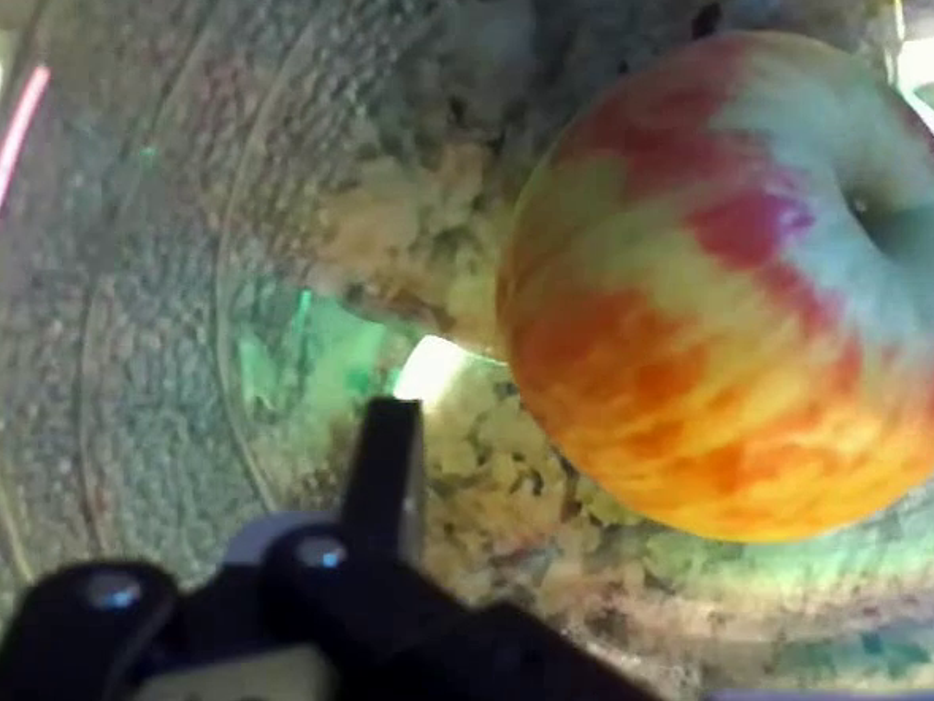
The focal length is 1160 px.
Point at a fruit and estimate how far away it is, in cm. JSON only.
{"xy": [755, 279], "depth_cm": 15.6}
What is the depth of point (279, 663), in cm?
11.2
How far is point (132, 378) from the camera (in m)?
0.19
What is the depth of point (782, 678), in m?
0.28
